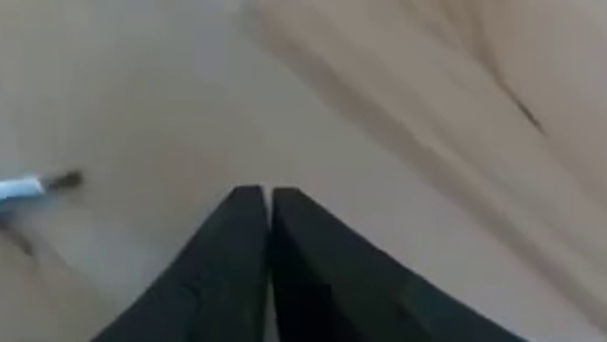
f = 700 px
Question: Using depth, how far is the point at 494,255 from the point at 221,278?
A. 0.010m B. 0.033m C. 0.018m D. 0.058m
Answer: D.

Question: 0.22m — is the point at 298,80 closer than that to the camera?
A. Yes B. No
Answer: A.

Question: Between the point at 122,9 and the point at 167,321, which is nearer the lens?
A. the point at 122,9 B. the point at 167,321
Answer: B.

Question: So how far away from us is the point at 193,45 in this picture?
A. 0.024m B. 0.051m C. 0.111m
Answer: C.

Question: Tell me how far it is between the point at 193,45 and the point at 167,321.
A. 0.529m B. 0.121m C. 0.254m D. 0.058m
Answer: D.

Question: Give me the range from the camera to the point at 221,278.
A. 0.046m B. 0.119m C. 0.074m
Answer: C.

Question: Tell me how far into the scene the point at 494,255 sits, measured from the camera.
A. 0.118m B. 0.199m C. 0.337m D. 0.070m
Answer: A.

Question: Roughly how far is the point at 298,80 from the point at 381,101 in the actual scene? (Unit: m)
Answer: 0.015m

